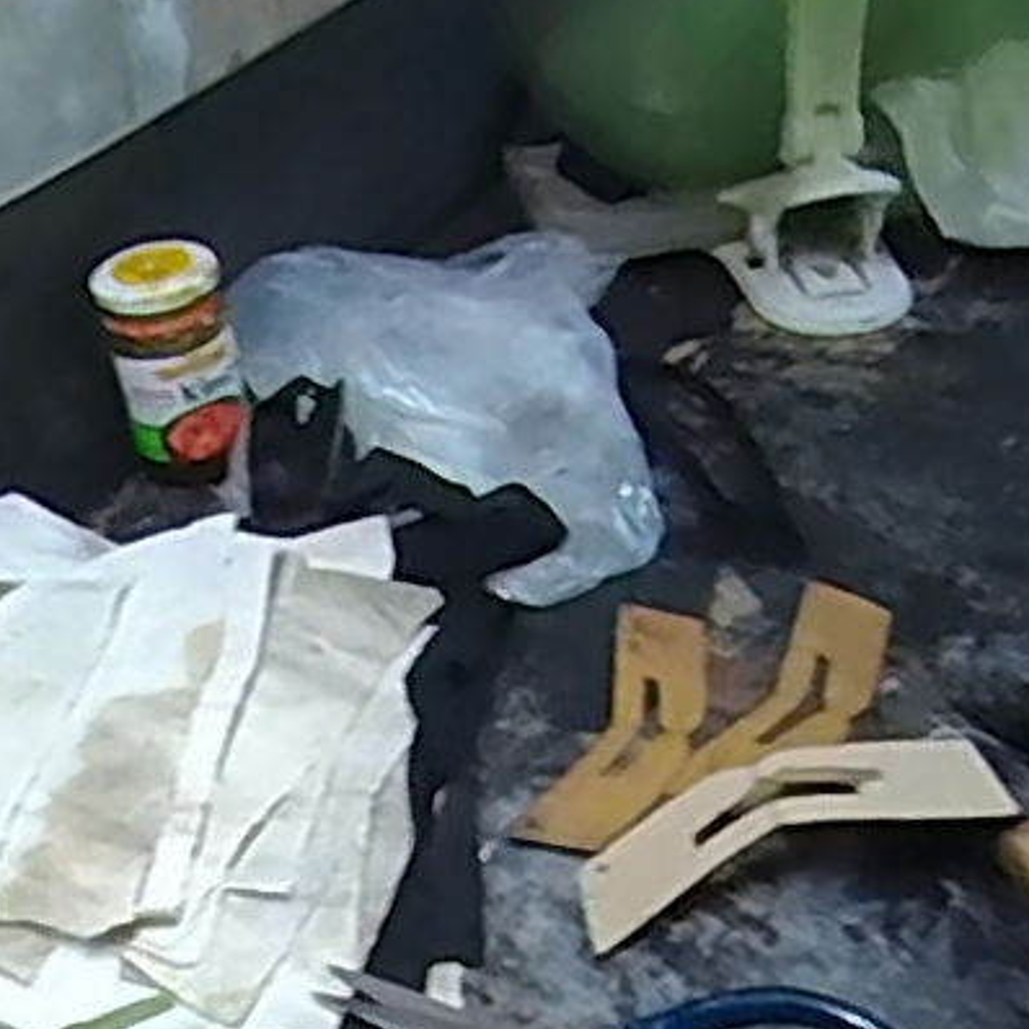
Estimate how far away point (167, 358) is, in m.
0.686
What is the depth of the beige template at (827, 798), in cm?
50.0
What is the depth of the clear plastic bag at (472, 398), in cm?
74.0
